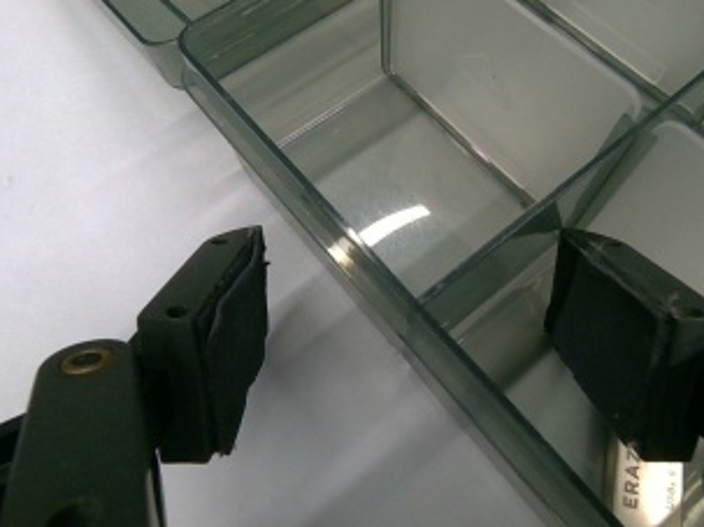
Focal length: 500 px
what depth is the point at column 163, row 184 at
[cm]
12.8 cm

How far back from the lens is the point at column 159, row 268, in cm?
11.8 cm

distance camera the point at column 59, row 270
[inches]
4.7 in

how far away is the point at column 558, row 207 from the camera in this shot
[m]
0.075 m

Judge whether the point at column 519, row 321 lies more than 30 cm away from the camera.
no

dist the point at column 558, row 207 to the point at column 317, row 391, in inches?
2.4 in

